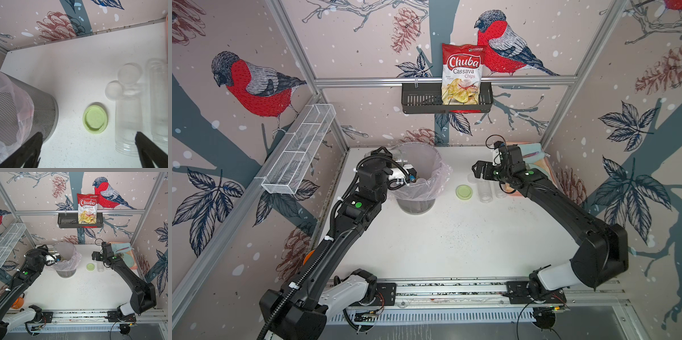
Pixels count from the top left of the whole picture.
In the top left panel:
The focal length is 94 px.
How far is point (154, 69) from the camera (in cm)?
29.0
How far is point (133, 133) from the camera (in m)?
0.259
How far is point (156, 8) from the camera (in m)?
0.338
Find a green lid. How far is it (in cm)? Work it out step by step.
Location: (95, 118)
Edges: (82, 120), (108, 118)
Apparent size = √((108 − 82)² + (120 − 118)²) = 26 px
Real size ≈ 8.0 cm
Distance = focal length × real size ÷ apparent size = 94 × 8.0 ÷ 26 = 28.9 cm
